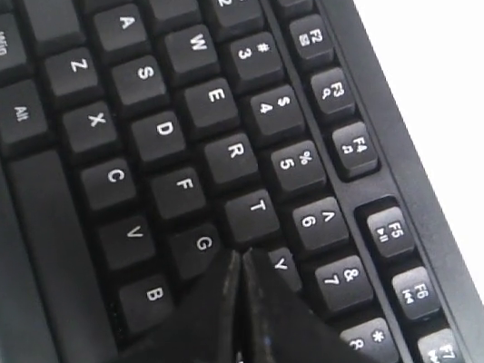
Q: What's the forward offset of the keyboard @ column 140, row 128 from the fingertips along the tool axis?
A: about 3.6 centimeters
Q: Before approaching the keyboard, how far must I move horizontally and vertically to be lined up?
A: left by 3.1 centimeters / up by 4.0 centimeters
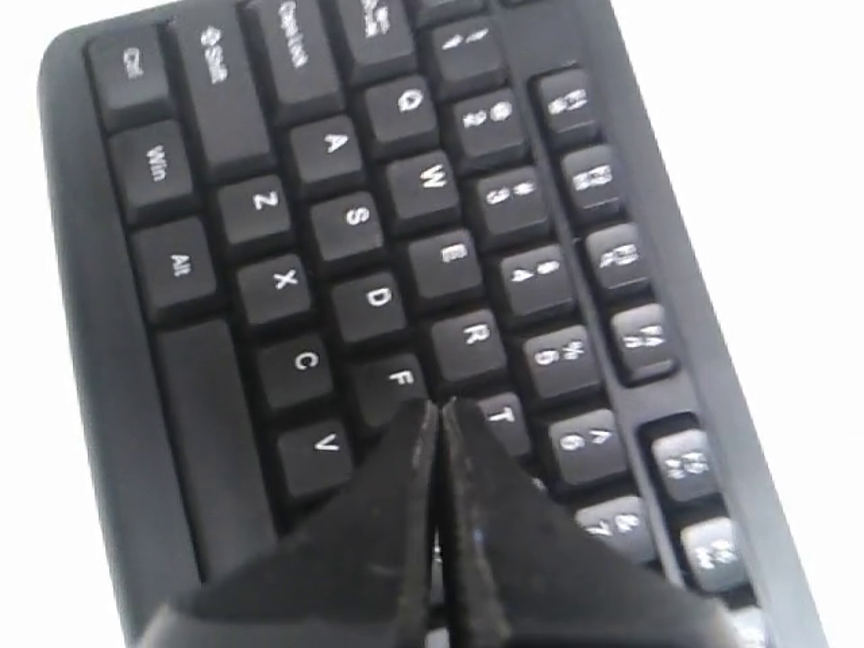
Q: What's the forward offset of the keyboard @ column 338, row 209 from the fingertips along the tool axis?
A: about 4.8 centimeters
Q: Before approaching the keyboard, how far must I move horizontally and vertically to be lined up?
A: left by 2.2 centimeters / up by 3.9 centimeters
